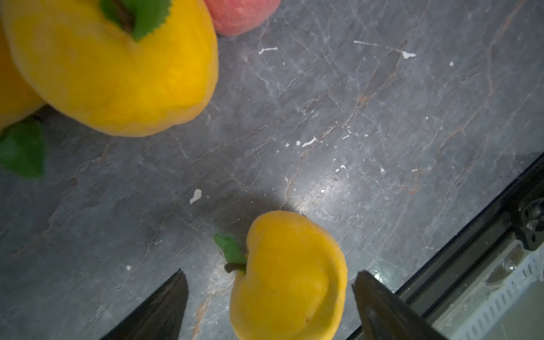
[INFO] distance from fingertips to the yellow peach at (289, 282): 0.010 meters
